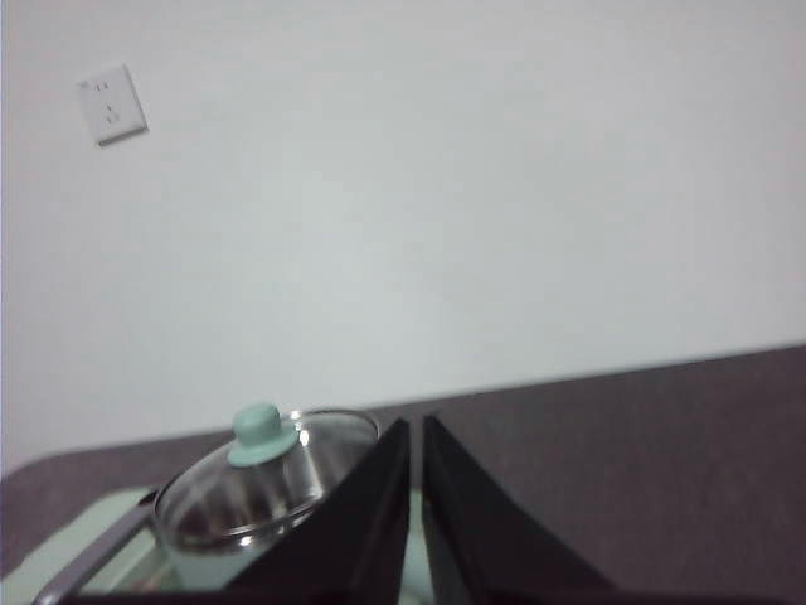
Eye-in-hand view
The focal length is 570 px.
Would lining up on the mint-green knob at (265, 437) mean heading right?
no
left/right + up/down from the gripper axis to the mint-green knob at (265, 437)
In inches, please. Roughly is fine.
It's 4 in left and 6 in down.
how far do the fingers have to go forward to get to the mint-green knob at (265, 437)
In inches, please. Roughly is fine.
About 9 in along the axis.
